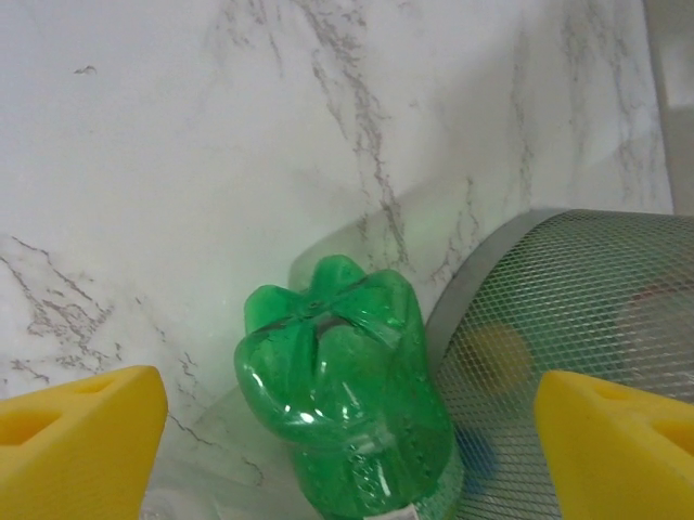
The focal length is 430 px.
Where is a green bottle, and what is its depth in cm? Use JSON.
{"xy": [331, 360], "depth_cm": 11.3}
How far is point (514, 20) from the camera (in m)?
0.20
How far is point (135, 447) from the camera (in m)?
0.08
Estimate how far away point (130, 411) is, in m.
0.08
